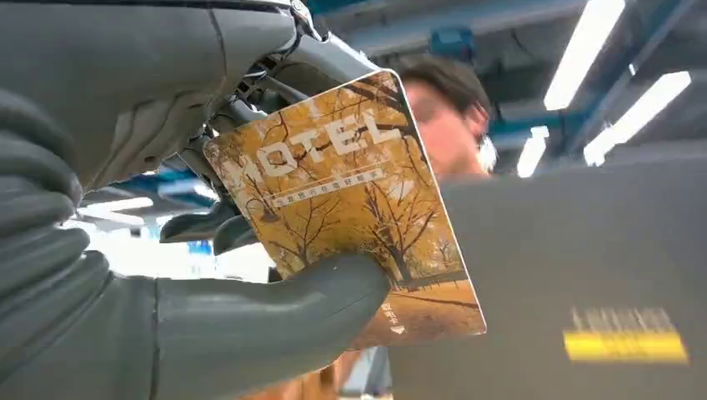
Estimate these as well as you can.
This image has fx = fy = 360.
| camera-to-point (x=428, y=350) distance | 31.3 cm. |
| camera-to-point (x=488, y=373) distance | 30.2 cm. |
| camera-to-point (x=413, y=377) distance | 31.5 cm. |
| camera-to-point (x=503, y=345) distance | 30.1 cm. |
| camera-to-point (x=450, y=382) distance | 30.8 cm. |
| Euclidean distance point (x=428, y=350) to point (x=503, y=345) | 6.1 cm. |
